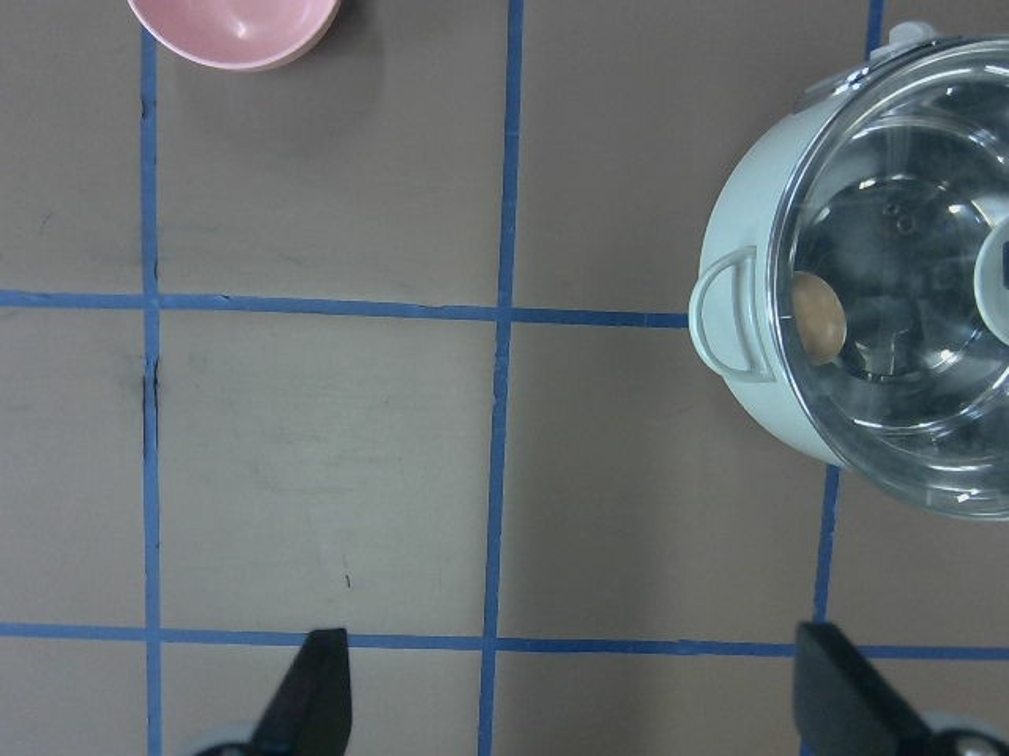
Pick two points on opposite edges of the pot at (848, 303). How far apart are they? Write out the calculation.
Real size ≈ 21.1 cm
Edges: (848, 71), (848, 466)
Size in pixels = 466 - 71 = 395 px
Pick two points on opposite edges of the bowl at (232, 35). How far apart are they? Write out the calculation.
Real size ≈ 9.8 cm
Edges: (153, 35), (322, 35)
Size in pixels = 322 - 153 = 169 px
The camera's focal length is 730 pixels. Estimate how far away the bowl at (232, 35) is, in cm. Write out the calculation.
Distance = focal length × real size / size in pixels = 730 × 9.8 / 169 = 42.3 cm
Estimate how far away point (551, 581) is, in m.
0.525
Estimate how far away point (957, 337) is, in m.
0.471
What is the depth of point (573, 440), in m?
0.515
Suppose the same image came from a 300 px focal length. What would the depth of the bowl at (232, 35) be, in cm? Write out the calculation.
Distance = focal length × real size / size in pixels = 300 × 9.8 / 169 = 17.4 cm
